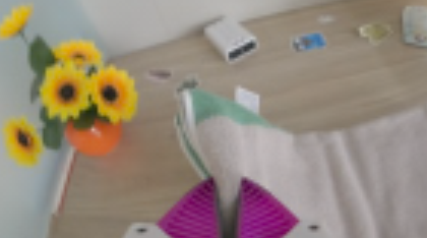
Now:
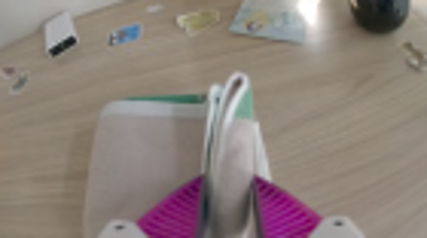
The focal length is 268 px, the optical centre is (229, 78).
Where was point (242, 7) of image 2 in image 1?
[404, 22]
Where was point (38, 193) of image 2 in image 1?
hidden
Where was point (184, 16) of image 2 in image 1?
[362, 28]
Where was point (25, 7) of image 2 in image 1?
[178, 9]
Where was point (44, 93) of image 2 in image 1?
[234, 95]
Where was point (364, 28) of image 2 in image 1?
out of view
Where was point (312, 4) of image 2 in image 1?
out of view
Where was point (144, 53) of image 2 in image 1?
[340, 58]
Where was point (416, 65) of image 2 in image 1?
out of view
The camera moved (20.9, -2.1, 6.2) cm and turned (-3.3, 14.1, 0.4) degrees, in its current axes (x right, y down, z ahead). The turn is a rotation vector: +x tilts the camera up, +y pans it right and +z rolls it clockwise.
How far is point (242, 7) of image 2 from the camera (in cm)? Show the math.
Same point in image 1: (404, 22)
Lens distortion: too large to triangulate
Estimated depth ~ 44.2 cm
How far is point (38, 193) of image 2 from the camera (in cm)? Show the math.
Same point in image 1: hidden, so can't triangulate
Estimated depth ~ 24.8 cm
